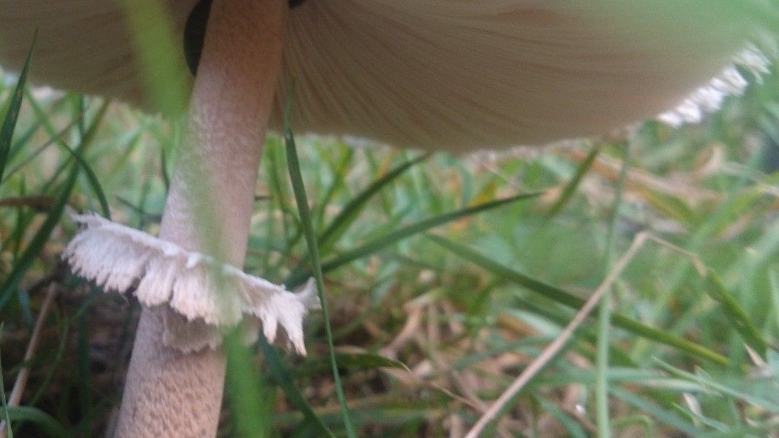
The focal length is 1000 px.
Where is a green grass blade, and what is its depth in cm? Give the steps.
Location: (577, 303)
Edges: (430, 238), (724, 362)
Apparent size = sqrt((724 - 430)^2 + (362 - 238)^2) = 319 px
Physical size: about 5.7 cm
Depth = focal length * physical size / apparent size = 1000 * 5.7 / 319 = 17.9 cm
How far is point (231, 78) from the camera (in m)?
0.163
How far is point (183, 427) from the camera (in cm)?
15.1
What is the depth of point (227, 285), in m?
0.145
